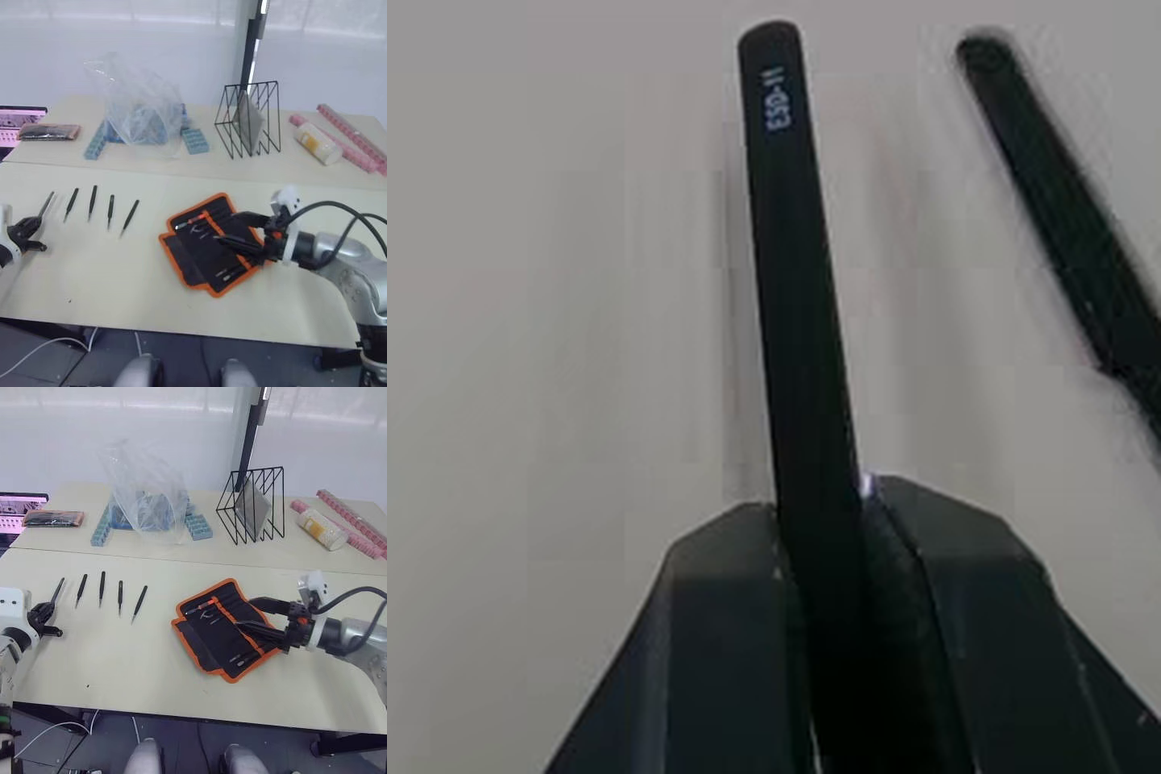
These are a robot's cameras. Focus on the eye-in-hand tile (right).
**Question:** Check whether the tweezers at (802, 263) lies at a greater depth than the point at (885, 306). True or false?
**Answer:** False.

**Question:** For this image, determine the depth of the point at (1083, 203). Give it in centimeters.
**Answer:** It's about 16.9 centimeters away.

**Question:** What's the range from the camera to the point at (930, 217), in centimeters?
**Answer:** Around 17.4 centimeters.

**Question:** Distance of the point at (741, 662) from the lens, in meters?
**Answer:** 0.069 meters, roughly.

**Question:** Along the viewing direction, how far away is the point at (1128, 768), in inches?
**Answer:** Estimated at 2.6 inches.

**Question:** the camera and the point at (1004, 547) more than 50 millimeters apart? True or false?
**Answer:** True.

